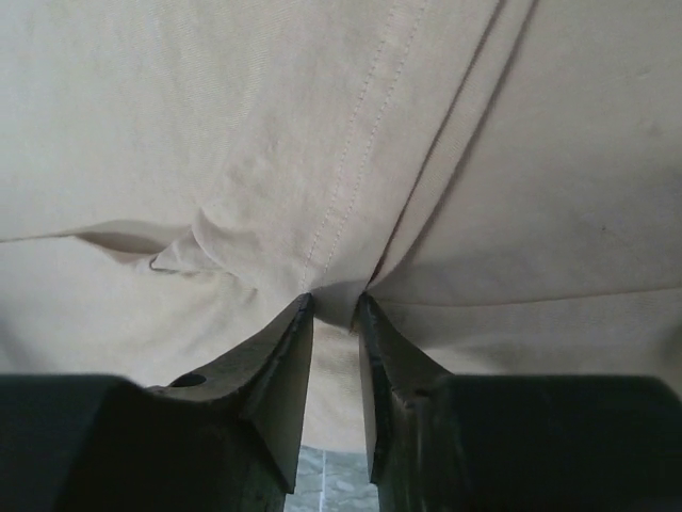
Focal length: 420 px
Q: Does the spot at [254, 435] lie beyond 5cm of the camera? Answer yes or no.
A: Yes
Q: Distance of the spot at [241, 129] from the lens, in centimeters? Tell me briefly.
A: Approximately 15cm.
Q: Please estimate how far the spot at [638, 104] lies from the spot at [156, 267]. I need it in centimeters. Tell me briefly.
A: roughly 20cm
Q: Say which is nearer to the lens: the spot at [1, 244] or the spot at [156, 267]. Tell me briefly.
A: The spot at [156, 267].
Q: how far away is the spot at [107, 136] from the camera in this shot
I need it in centimeters. Tell me briefly.
A: Looks like 19cm.
Q: What's the depth of the spot at [638, 104] in this frame, in centimeters? Answer in a sentence.
A: It's about 10cm away.
Q: Judge whether the spot at [168, 75] lies more than 8cm away from the camera. Answer yes or no.
A: Yes
